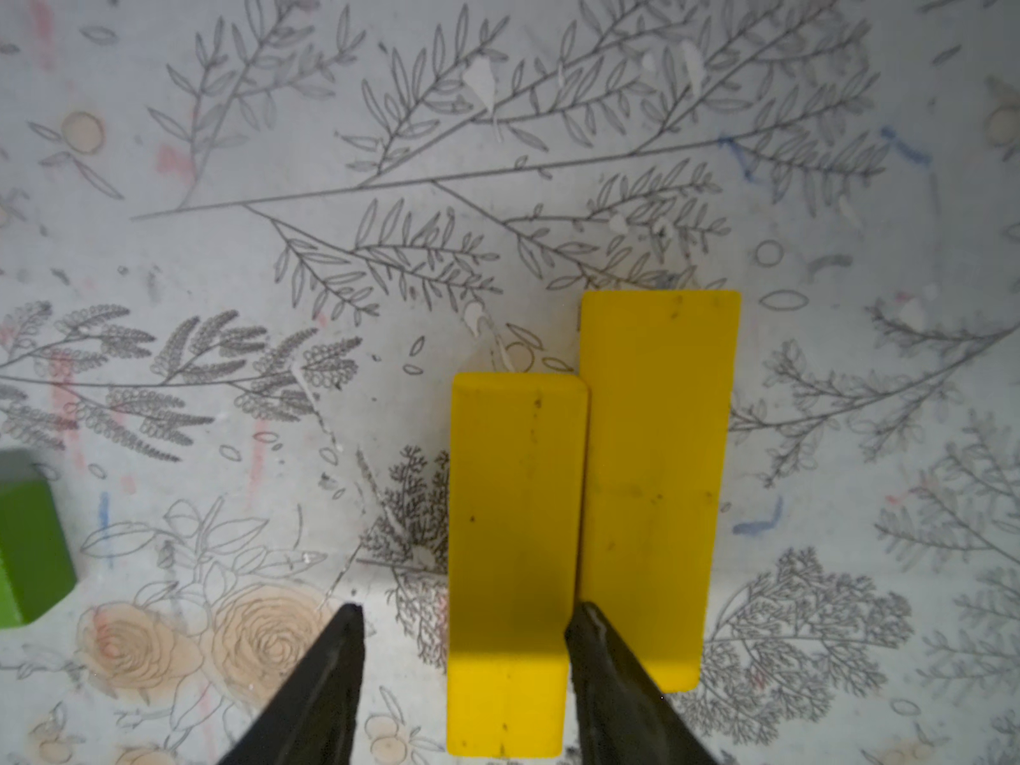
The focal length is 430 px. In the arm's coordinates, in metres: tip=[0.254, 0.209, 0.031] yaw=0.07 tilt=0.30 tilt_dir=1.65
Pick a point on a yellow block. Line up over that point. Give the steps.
Yellow block: pixel (512, 496)
Where the gripper would land: (469, 608)
Offset right in the picture ≈ 0.010 m
Offset up in the picture ≈ 0.027 m
Picture right, in the arm's axes = (cos(yaw), sin(yaw)) = (cos(0.07), sin(0.07)) = (0.998, 0.070)
Picture up, in the arm's axes = (-sin(yaw), cos(yaw)) = (-0.070, 0.998)
Move = offset right × picture right + offset up × picture up = 0.010 × (0.998, 0.070) + 0.027 × (-0.070, 0.998) = (0.008, 0.028) m
New position = tip + move = (0.254, 0.209) + (0.008, 0.028) = (0.262, 0.237) m
Length of the move = √(0.008² + 0.028²) = 0.029 m
Lined up before moving (within 0.02 m)? 0.029 ≥ 0.02, so no
